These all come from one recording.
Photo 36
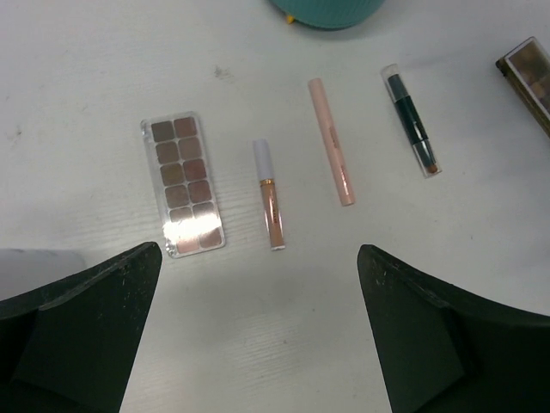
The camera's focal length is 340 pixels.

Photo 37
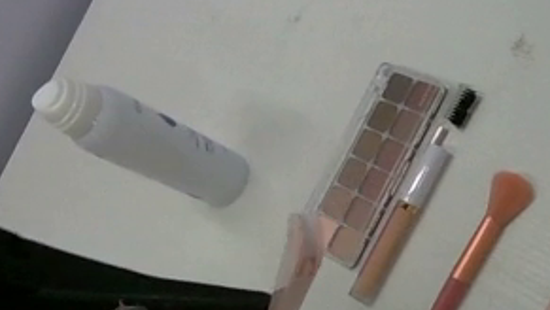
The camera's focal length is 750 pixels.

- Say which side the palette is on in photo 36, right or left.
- left
